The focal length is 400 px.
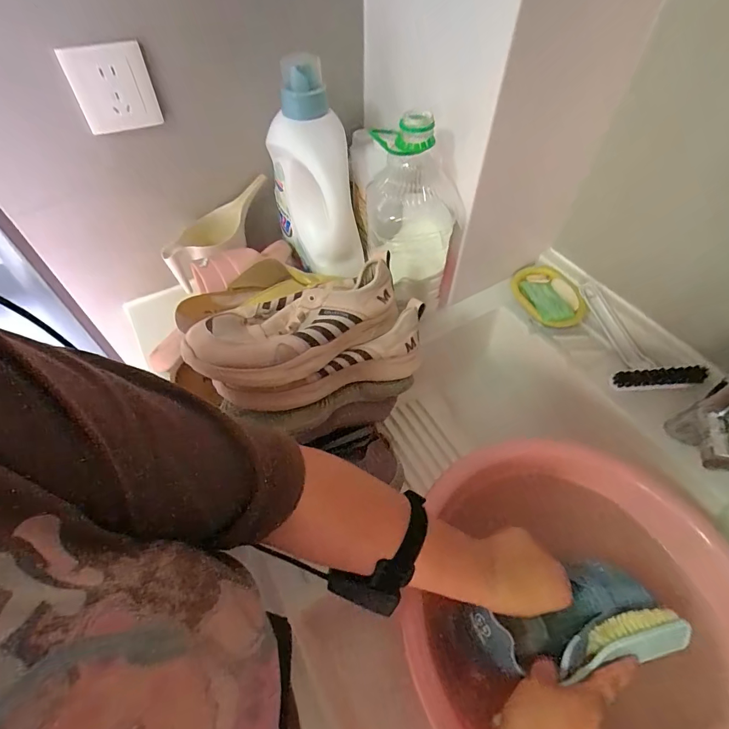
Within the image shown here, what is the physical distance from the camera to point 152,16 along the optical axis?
0.32 metres

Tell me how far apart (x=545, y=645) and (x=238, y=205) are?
0.71m

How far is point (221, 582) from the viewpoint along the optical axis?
0.770 ft

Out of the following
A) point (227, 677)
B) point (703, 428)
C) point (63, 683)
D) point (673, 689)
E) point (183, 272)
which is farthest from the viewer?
point (183, 272)

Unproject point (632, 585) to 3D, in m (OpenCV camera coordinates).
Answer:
(0.308, 0.253, 0.460)

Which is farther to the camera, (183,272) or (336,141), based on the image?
(183,272)

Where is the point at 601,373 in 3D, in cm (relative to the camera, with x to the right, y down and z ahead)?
(39.3, 1.5, 66.5)

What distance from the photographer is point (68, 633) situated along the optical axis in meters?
0.15

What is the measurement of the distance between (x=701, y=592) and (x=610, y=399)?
25.8 cm

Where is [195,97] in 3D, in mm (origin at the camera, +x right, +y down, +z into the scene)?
(-219, -346, 520)

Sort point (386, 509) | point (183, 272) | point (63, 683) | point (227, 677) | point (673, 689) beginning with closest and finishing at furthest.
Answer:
point (63, 683) < point (227, 677) < point (386, 509) < point (673, 689) < point (183, 272)

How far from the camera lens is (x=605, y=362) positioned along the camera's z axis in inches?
26.09

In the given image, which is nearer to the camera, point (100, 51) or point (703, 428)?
point (100, 51)

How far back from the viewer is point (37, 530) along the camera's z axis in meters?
0.17

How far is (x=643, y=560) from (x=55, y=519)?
1.906ft

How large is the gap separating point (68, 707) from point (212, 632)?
6.8 cm

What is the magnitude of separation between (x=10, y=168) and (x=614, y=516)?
0.98m

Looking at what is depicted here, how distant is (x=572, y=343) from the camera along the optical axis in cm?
67.9

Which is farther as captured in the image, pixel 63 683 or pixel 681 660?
pixel 681 660

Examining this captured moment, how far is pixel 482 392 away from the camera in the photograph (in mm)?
693

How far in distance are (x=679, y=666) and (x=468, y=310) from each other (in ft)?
1.68

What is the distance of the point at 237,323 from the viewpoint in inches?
16.82

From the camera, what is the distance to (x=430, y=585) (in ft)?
1.25
